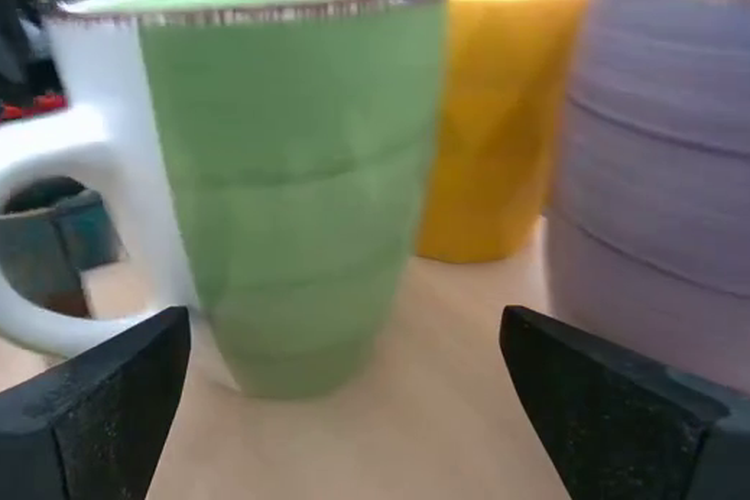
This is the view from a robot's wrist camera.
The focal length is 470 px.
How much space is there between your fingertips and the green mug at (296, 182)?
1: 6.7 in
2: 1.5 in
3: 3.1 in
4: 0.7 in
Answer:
2
